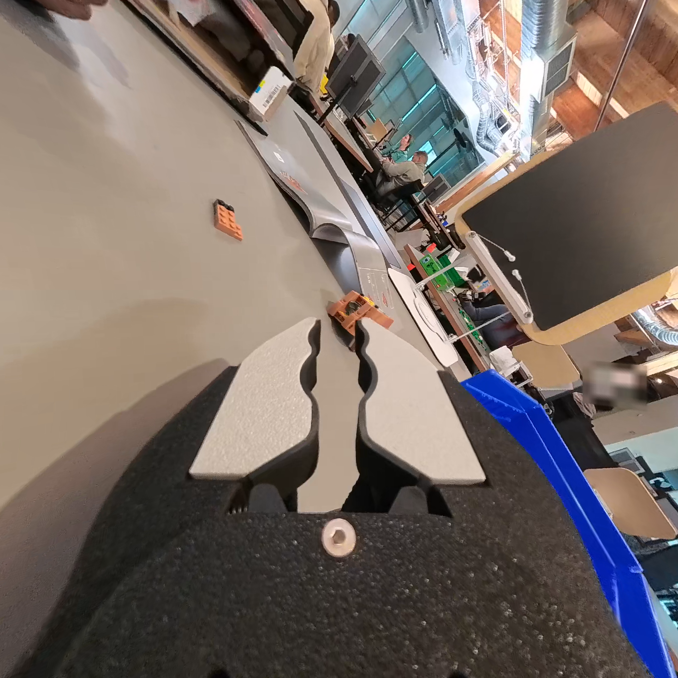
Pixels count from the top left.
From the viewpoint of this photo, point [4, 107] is 0.15 m away.
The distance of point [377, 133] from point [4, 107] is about 5.27 m.
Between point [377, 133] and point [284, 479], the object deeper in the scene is point [377, 133].
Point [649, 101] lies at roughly 3.23 m from the camera.
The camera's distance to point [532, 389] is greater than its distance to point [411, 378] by 1.93 m.
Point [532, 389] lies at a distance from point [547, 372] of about 0.40 m.
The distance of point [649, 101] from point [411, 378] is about 5.42 m.
